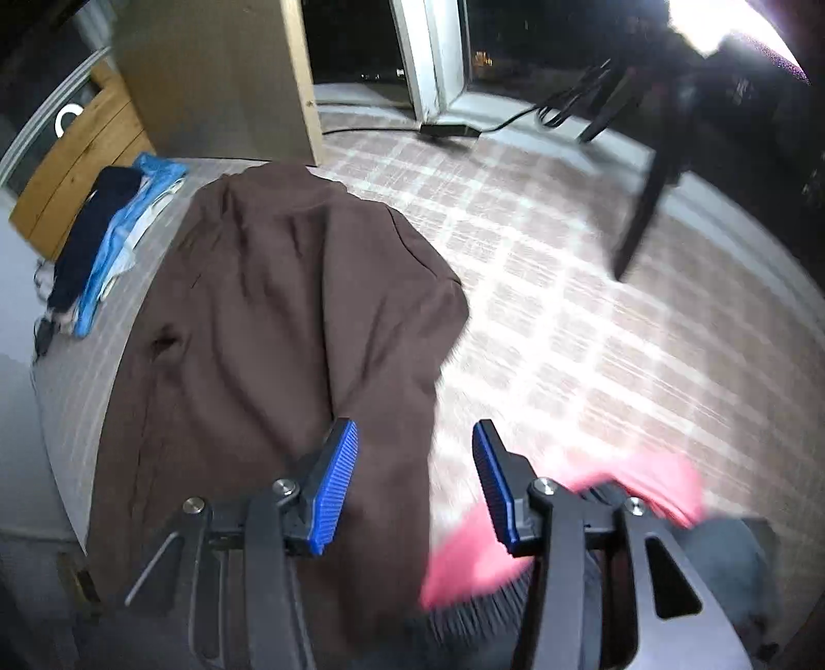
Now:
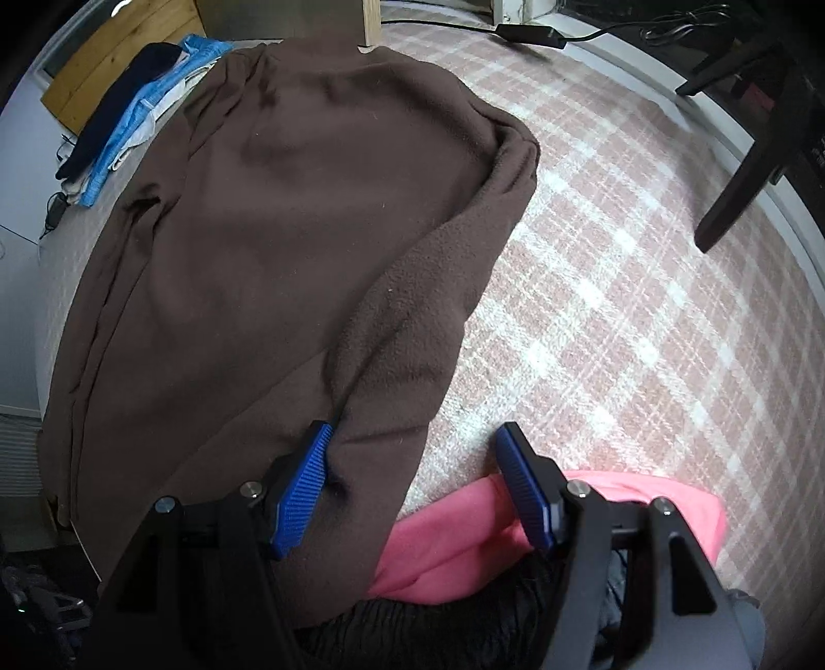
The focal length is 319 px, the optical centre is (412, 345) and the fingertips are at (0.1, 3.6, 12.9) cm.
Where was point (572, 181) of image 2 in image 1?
[505, 266]
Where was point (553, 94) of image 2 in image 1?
[477, 187]
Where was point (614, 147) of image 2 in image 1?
[533, 221]
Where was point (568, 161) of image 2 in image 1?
[500, 249]
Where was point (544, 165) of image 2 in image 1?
[482, 259]
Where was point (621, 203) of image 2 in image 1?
[545, 271]
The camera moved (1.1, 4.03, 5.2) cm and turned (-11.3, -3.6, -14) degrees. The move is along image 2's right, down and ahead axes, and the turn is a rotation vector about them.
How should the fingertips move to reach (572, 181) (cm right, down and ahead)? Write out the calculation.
Same point in image 1: (505, 266)
Lens distortion: too large to triangulate
Depth ≈ 14.1 cm
Right of the camera ≈ 8.7 cm
Down from the camera ≈ -9.0 cm
Offset = (right, down, depth) − fingertips = (8.7, -9.0, 14.1) − (0.1, 3.6, 12.9) = (8.6, -12.6, 1.2) cm
Between the fingers? no
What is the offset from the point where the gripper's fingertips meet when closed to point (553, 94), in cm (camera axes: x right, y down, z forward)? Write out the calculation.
Same point in image 1: (477, 187)
Lens distortion: too large to triangulate
Depth ≈ 15.6 cm
Right of the camera ≈ 9.9 cm
Down from the camera ≈ -17.8 cm
Offset = (right, down, depth) − fingertips = (9.9, -17.8, 15.6) − (0.1, 3.6, 12.9) = (9.8, -21.4, 2.7) cm
Between the fingers? no
